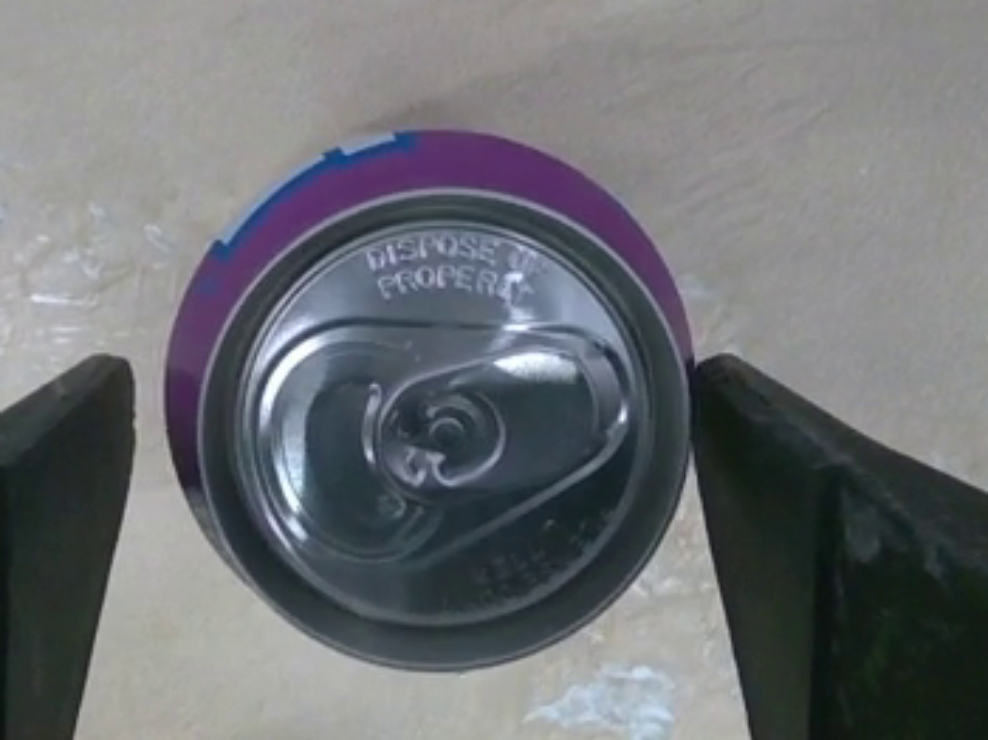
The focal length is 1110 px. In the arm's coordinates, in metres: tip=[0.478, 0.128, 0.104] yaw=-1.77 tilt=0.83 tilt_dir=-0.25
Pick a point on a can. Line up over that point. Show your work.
Can: pixel (433, 348)
Where the gripper would land: (413, 381)
Offset right in the picture ≈ 0.001 m
Offset up in the picture ≈ 0.008 m
Picture right, in the arm's axes = (cos(yaw), sin(yaw)) = (cos(-1.77), sin(-1.77)) = (-0.198, -0.980)
Picture up, in the arm's axes = (-sin(yaw), cos(yaw)) = (0.980, -0.198)
Move = offset right · picture right + offset up · picture up = 0.001 · (-0.198, -0.980) + 0.008 · (0.980, -0.198) = (0.008, -0.003) m
Goal = tip + move = (0.478, 0.128) + (0.008, -0.003) = (0.486, 0.125) m
Length of the move = √(0.008² + (-0.003)²) = 0.009 m
Already lined up (within 0.02 m)? 0.009 < 0.02, so yes
